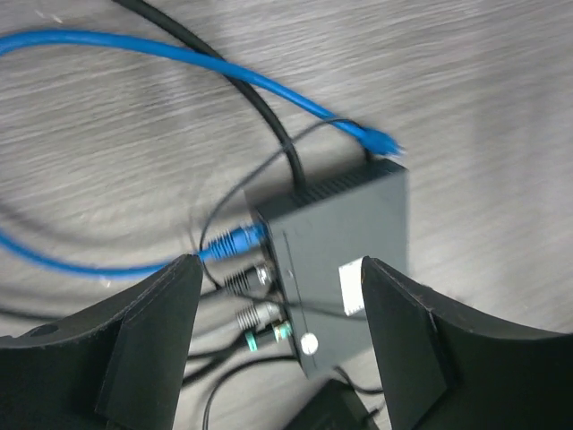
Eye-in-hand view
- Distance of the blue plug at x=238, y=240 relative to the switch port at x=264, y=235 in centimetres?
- They're about 1.7 cm apart.
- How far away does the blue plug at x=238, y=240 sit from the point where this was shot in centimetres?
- It's roughly 20.5 cm from the lens.
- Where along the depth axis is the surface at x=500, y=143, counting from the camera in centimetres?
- I'd say 28.4 cm.
